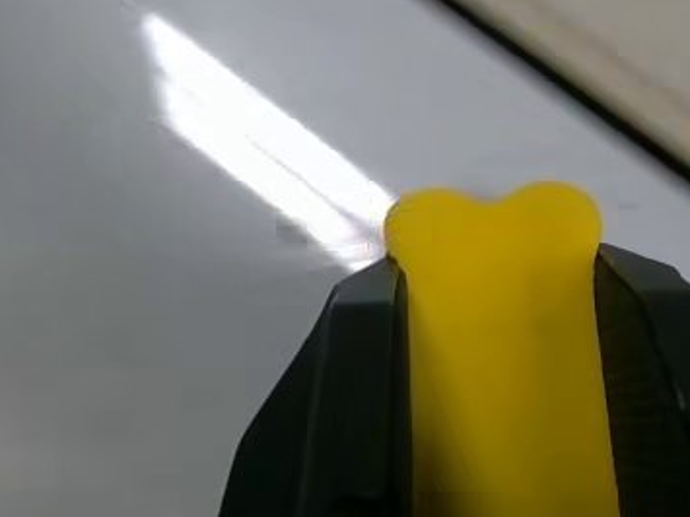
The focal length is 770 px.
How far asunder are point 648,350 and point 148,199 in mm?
74

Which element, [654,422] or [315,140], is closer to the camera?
[654,422]

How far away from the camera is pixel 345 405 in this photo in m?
0.070

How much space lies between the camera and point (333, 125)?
0.374 ft

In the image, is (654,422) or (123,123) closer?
(654,422)

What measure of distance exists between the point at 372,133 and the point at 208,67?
0.089ft

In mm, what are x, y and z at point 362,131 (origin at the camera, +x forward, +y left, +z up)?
(113, -3, 19)

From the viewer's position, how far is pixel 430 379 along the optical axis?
0.093m

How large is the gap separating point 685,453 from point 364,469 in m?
0.028

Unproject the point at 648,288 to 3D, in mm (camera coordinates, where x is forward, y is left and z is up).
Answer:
(79, -32, -3)

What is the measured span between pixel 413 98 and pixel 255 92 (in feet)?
0.078

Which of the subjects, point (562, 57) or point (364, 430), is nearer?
point (364, 430)

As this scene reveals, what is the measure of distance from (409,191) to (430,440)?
3.7 cm

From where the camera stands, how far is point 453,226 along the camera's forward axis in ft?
0.320

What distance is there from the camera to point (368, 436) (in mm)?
67

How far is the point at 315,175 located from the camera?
11.3 centimetres

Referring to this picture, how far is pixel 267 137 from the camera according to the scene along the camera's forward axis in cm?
11.5

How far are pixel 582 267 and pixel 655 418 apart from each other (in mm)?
29

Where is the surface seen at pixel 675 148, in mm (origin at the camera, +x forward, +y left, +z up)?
(108, -49, 16)

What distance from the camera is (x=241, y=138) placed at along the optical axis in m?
0.115

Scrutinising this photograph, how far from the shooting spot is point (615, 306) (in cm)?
8.5
